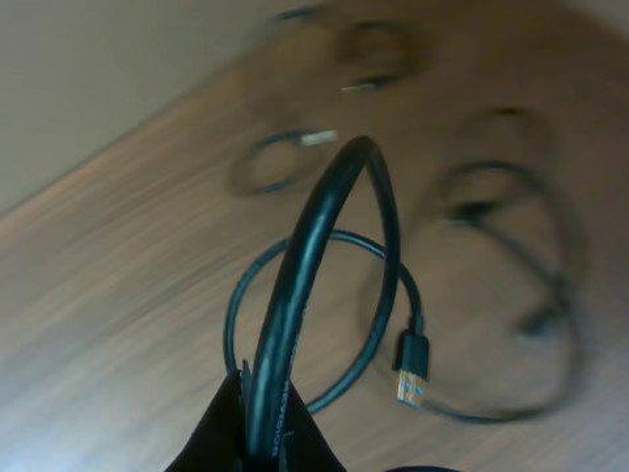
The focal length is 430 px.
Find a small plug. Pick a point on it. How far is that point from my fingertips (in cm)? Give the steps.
Where the fingertips would meet: at (258, 391), depth ≈ 9.5 cm
Small plug: at (413, 342), depth ≈ 38.6 cm
Ahead = object depth − fingertip depth = 38.6 − 9.5 = 29.1 cm
Right of the fingertips ≈ 14.1 cm
Down from the fingertips ≈ 6.3 cm
Distance = √(ahead² + right² + down²) = √(29.1² + 14.1² + 6.3²) = 32.9 cm
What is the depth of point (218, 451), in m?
0.060
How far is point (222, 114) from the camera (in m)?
0.543
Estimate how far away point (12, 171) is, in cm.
51.4
